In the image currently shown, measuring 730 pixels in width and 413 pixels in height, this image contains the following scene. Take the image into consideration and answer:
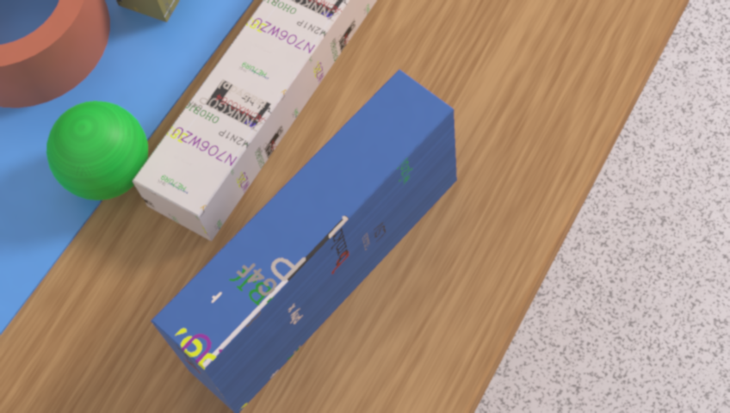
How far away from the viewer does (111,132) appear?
26.17 inches

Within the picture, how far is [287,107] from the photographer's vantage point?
0.699 m

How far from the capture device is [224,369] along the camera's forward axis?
23.28 inches

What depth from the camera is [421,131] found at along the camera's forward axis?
2.007 ft

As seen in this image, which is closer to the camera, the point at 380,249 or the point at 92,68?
the point at 380,249

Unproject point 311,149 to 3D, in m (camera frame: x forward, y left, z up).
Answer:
(0.711, 0.032, 0.034)

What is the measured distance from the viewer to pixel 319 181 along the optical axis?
1.986ft

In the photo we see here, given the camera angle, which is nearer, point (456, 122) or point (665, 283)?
point (456, 122)

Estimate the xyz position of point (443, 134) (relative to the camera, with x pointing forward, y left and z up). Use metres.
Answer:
(0.628, -0.041, 0.037)

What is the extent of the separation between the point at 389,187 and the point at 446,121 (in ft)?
0.147

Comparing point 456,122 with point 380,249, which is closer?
point 380,249

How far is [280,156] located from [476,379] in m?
0.176

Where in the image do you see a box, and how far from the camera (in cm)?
(313, 242), 59.2 cm

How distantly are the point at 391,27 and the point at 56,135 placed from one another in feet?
0.697

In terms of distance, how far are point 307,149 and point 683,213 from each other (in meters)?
0.724

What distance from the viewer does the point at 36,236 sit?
70.1 centimetres

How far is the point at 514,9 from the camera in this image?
738mm

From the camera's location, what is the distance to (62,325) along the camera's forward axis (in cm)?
67.9
